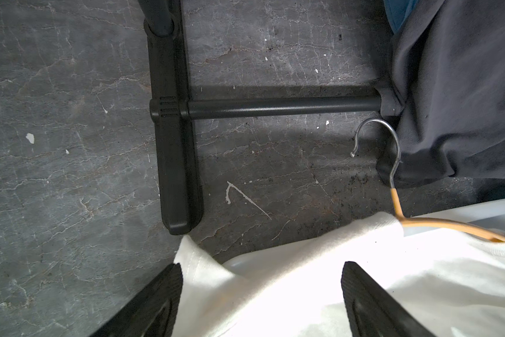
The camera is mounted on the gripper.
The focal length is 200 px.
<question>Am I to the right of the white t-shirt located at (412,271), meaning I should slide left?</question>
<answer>nope</answer>
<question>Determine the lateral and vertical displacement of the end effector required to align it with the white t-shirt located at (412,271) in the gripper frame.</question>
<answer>right 0.161 m and down 0.102 m</answer>
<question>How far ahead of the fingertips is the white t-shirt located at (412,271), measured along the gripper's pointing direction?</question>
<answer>about 0.078 m</answer>
